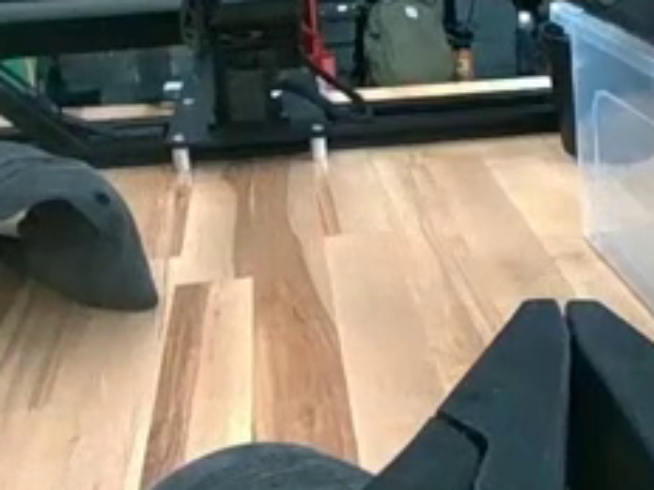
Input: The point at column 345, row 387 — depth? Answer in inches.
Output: 17.3
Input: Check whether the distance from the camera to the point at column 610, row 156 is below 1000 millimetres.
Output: Yes.
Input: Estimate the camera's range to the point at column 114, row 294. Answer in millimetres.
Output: 529
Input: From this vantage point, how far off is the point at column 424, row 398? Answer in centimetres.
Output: 42.2
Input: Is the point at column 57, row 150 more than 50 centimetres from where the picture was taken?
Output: Yes.
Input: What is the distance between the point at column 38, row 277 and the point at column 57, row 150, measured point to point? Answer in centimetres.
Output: 23.2
